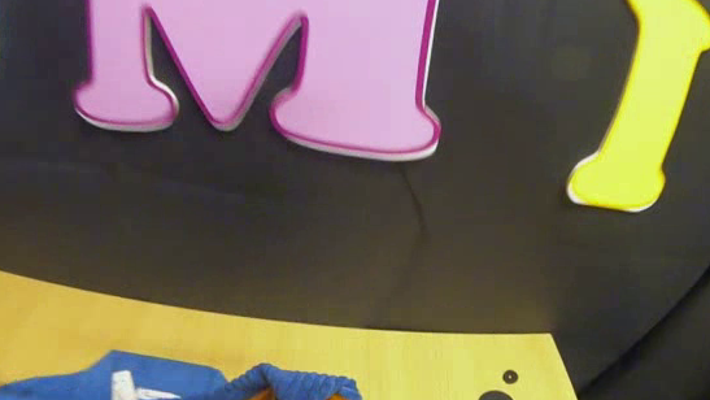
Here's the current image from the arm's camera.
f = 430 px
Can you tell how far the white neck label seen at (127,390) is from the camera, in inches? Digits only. 15.1
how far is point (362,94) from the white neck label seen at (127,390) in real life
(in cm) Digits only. 45.0
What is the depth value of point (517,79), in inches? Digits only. 13.7
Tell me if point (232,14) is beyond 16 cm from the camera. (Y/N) Y.
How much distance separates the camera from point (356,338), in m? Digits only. 0.556
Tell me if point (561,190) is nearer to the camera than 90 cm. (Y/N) Y.
